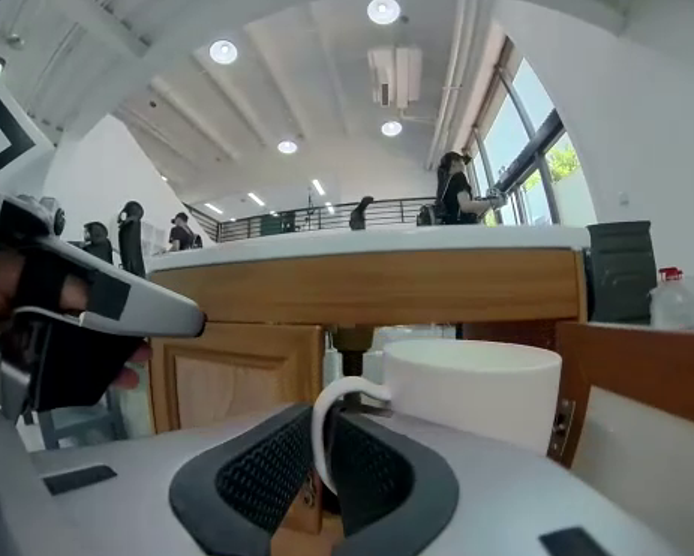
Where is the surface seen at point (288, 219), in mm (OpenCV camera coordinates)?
(-1675, -1715, 6353)

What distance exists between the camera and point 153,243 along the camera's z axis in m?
3.046

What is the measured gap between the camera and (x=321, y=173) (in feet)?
20.330

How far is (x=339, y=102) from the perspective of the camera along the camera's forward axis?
4.750 m

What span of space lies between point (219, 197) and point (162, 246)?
380.4cm

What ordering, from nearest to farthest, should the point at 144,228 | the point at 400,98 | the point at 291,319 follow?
the point at 291,319, the point at 144,228, the point at 400,98

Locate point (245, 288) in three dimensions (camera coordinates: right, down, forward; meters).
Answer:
(-0.114, 0.011, 0.238)

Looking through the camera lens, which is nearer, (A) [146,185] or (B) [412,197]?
(A) [146,185]

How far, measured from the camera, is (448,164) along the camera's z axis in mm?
1521

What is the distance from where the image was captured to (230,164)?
6.269 m

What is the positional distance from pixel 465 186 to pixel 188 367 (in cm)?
175.2

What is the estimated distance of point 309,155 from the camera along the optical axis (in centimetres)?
614.6

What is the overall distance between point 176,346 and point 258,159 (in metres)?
7.471

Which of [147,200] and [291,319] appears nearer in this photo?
[291,319]

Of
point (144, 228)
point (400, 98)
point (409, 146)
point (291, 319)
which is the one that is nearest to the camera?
point (291, 319)

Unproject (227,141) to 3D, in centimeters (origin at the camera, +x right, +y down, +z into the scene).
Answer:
(-346.8, -413.3, 566.8)

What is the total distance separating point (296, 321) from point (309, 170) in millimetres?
6848

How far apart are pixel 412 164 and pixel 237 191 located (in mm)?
5257

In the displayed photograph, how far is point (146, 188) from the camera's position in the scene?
112.89 inches

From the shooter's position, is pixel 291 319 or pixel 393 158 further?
pixel 393 158

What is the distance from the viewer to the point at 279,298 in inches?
9.07

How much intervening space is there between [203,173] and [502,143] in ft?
26.683

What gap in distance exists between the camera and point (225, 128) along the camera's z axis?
5.183 m
